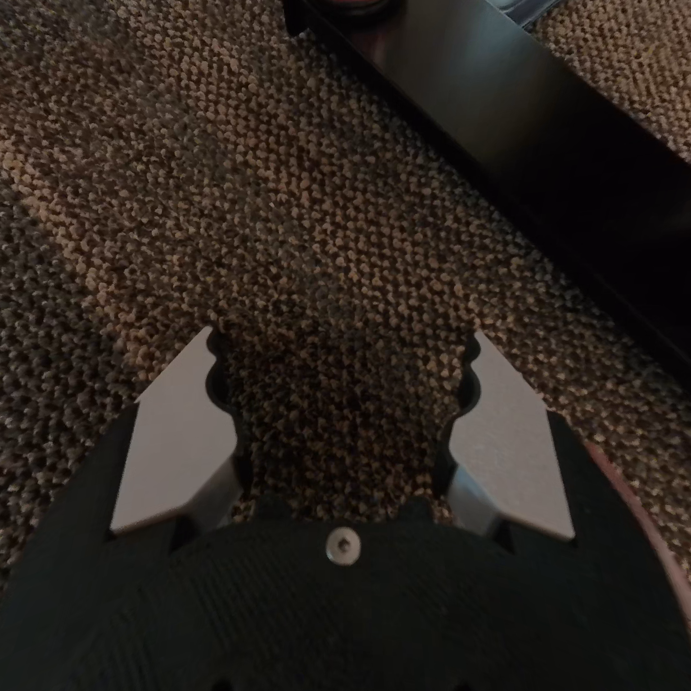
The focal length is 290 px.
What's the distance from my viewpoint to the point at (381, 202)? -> 16.3 cm
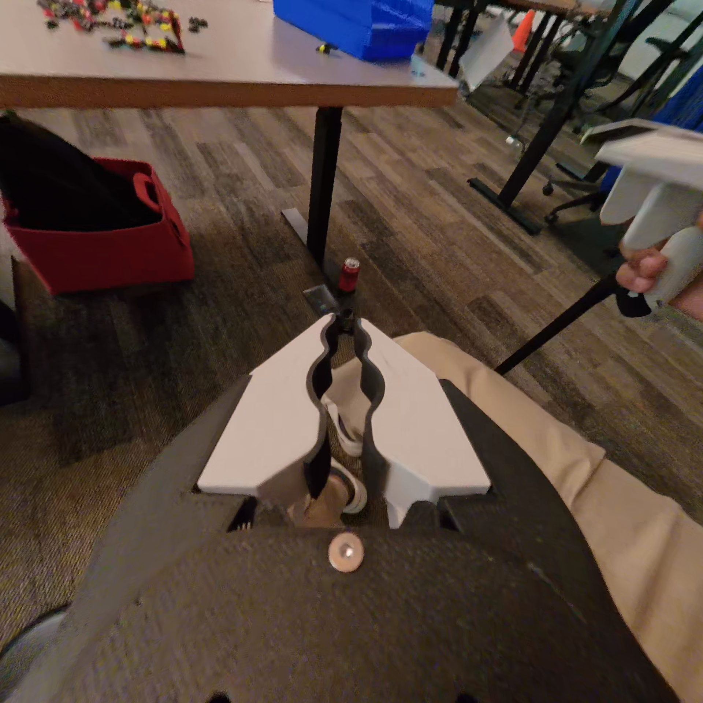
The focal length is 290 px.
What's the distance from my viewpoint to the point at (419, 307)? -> 125.1 cm
